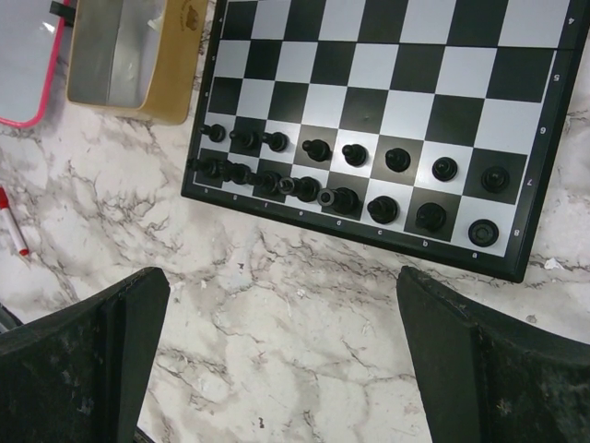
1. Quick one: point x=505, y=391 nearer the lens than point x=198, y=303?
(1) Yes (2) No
1
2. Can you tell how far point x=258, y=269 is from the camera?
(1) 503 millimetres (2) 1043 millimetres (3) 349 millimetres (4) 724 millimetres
3
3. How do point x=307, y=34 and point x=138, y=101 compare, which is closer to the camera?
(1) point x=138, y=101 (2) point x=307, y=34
2
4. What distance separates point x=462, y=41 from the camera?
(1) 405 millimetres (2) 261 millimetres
2
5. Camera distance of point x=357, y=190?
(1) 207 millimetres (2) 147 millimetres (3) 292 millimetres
3
